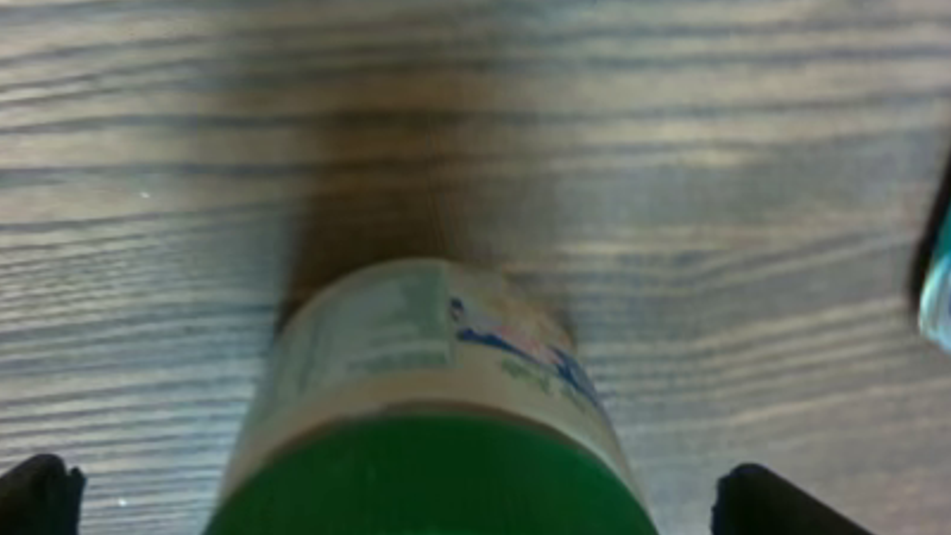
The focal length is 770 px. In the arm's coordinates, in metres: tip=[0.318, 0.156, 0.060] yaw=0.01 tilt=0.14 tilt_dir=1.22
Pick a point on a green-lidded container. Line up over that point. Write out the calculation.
Green-lidded container: pixel (433, 521)
Spot straight below the gripper: (417, 501)
Gap right in the picture ≈ 0.001 m
Gap up in the picture ≈ 0.007 m, after correcting for the viewing angle (in raw pixels, the point is below the landing spot)
Picture right, in the arm's axes = (cos(yaw), sin(yaw)) = (cos(0.01), sin(0.01)) = (1.000, 0.010)
Picture up, in the arm's axes = (-sin(yaw), cos(yaw)) = (-0.010, 1.000)
Move = gap right * picture right + gap up * picture up = 0.001 * (1.000, 0.010) + 0.007 * (-0.010, 1.000) = (0.001, 0.007) m
Goal = tip + move = (0.318, 0.156) + (0.001, 0.007) = (0.319, 0.163) m
Distance to move = sqrt(0.001^2 + 0.007^2) = 0.007 m
Lined up to begin with (within 0.02 m)? 0.007 < 0.02, so yes
